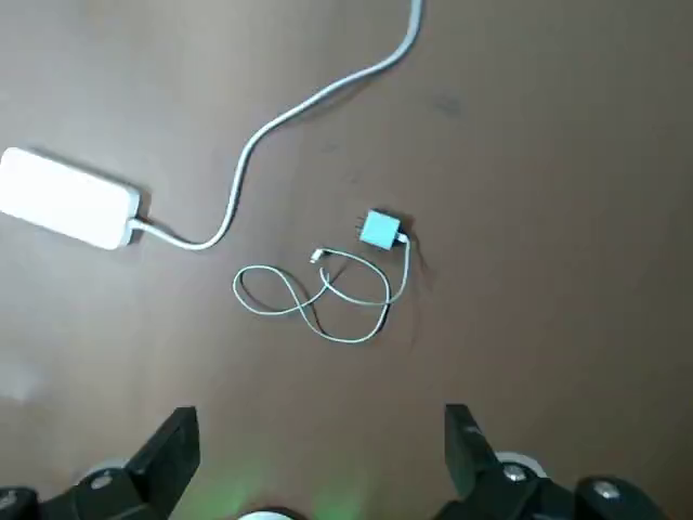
In the photo, the small connector at (381, 233) is found to the right of the gripper.
The camera is separated from the small connector at (381, 233) by 22 inches.
The gripper's vertical error to the small connector at (381, 233), expressed in its own frame, is 2 inches up.
